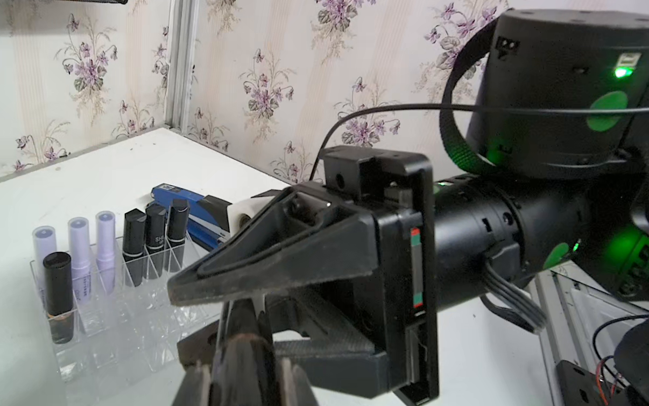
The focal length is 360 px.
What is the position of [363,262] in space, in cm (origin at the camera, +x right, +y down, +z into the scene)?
(1.3, 2.0, 13.9)

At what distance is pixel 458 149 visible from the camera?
0.204 meters

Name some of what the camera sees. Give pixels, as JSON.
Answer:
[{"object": "blue stapler", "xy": [164, 194]}]

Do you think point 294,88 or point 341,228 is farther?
point 294,88

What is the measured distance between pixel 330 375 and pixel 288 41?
25.69 inches

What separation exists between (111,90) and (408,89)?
548mm

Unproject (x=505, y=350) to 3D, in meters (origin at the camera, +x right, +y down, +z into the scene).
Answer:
(0.205, 0.160, 0.494)

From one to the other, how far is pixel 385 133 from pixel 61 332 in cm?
58.1

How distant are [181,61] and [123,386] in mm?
650

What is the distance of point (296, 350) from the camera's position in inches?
5.77

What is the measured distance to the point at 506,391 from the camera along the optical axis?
0.441 meters

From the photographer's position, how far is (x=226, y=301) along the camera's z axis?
5.28 inches

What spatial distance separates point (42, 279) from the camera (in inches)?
10.44

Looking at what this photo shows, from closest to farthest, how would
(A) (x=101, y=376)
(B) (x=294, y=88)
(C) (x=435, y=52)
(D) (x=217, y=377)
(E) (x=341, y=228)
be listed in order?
1. (D) (x=217, y=377)
2. (E) (x=341, y=228)
3. (A) (x=101, y=376)
4. (C) (x=435, y=52)
5. (B) (x=294, y=88)

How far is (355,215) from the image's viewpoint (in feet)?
0.450

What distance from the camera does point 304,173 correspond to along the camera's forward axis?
2.532ft

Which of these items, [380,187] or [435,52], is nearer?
[380,187]

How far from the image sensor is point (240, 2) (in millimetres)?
687
